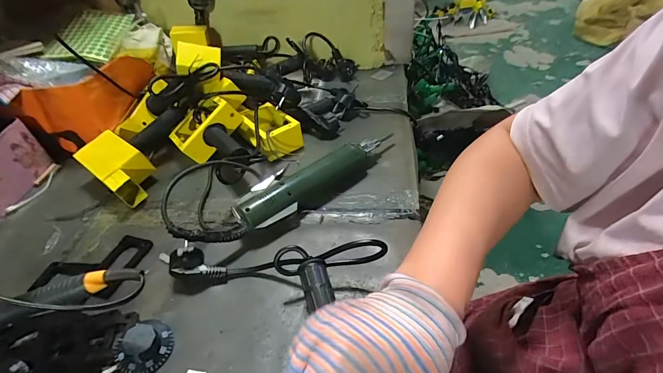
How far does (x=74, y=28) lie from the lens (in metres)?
0.622

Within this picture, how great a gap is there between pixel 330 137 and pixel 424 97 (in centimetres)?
105.9

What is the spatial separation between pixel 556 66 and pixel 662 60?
2.596m

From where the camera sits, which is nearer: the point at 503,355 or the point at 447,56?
the point at 503,355

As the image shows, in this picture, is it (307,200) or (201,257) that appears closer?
(201,257)

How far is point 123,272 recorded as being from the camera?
11.07 inches

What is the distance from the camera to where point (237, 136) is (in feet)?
1.894

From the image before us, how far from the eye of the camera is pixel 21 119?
0.561 metres

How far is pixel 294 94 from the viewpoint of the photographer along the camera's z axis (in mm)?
557

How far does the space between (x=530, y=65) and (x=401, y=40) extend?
83.02 inches

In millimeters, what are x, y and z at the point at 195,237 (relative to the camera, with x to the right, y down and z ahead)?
(-143, 54, 369)

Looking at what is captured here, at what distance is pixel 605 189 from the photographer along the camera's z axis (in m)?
0.238

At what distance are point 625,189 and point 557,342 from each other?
167 millimetres

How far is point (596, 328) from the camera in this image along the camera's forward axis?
0.236m

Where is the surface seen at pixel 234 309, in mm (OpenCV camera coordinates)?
(-99, 125, 357)

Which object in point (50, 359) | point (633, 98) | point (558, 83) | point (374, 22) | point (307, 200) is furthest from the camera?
point (558, 83)

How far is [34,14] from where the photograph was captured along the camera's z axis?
67.5 cm

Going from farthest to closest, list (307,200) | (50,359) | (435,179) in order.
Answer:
(435,179)
(307,200)
(50,359)

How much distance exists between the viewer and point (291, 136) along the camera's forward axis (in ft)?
1.729

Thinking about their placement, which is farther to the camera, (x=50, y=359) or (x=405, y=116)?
(x=405, y=116)

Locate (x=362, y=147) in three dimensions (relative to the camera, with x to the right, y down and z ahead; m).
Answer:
(0.043, -0.055, 0.490)

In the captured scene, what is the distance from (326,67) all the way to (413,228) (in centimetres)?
41.4

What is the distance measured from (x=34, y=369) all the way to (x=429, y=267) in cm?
35.0
